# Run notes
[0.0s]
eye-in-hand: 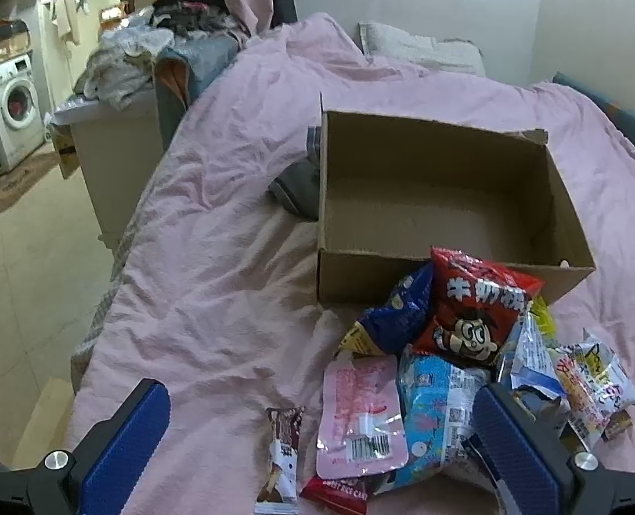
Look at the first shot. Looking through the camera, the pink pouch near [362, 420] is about 22.1 cm away.
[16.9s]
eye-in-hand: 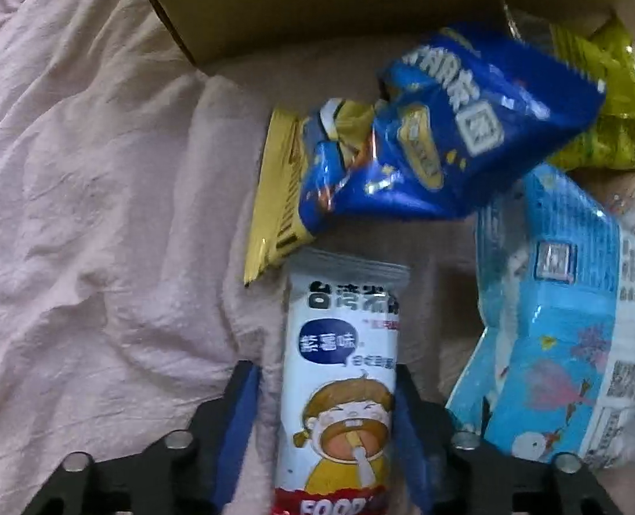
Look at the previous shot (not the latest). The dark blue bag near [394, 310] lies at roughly 24.9 cm from the camera.
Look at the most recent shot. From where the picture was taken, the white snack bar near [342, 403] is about 9.3 cm away.
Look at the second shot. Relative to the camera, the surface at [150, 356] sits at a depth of 11.0 cm.
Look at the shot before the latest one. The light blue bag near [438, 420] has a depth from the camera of 19.5 cm.
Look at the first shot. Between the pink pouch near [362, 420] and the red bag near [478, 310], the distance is 11.4 cm.
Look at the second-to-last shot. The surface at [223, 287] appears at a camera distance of 34.7 cm.
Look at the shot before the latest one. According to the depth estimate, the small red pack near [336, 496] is 18.7 cm from the camera.
